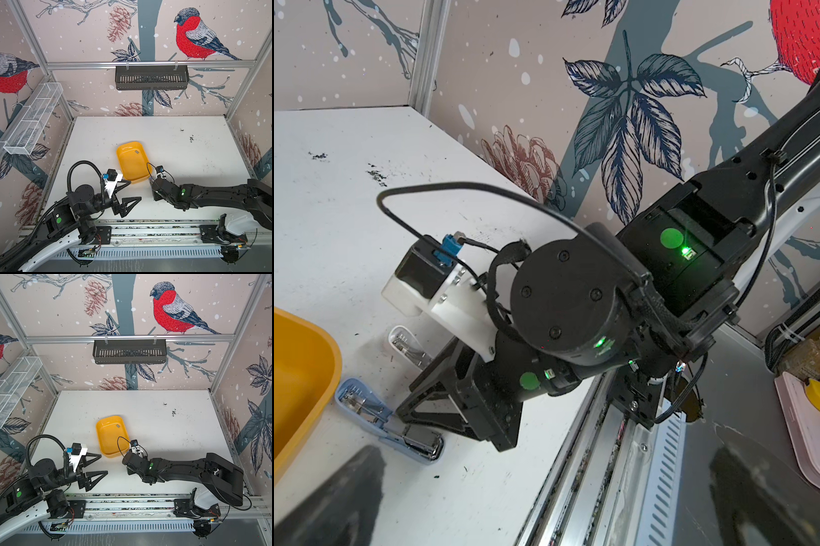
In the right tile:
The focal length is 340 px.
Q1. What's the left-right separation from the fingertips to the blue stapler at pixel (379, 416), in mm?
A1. 151 millimeters left or so.

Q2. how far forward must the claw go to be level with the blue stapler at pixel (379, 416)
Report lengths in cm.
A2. 16 centimeters more.

